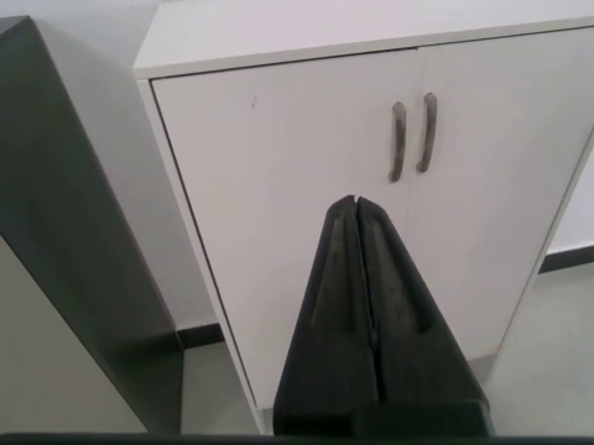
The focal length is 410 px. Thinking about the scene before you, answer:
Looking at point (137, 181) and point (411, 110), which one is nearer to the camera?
point (411, 110)

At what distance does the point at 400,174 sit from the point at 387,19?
158 mm

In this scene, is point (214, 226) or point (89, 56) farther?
point (89, 56)

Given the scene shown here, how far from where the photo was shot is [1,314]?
0.486m

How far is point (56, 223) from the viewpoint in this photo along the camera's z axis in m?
0.519

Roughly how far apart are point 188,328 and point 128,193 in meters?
0.385

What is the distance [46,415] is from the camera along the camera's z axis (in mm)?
629

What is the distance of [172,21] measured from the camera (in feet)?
1.452

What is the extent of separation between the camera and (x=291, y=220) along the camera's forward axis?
0.465m

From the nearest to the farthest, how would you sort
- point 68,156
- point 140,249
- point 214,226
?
point 214,226 → point 68,156 → point 140,249

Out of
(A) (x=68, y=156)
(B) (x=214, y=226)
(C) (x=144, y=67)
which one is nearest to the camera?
(C) (x=144, y=67)

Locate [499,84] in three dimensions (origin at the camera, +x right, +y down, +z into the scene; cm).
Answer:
(20.8, -14.1, 40.2)

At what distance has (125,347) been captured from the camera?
26.05 inches

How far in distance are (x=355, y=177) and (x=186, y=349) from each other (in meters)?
0.732

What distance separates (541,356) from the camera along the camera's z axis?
0.889 metres

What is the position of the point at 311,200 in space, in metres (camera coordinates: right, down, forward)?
(0.016, -0.024, 0.451)

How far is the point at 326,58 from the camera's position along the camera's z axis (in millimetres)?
357

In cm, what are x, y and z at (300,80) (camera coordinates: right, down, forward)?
(0.3, -12.7, 36.5)

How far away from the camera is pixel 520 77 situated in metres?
0.401

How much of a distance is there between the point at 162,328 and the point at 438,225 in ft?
2.037

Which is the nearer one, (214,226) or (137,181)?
(214,226)

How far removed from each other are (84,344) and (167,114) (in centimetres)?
35.3

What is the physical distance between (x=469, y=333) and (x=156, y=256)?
24.30 inches
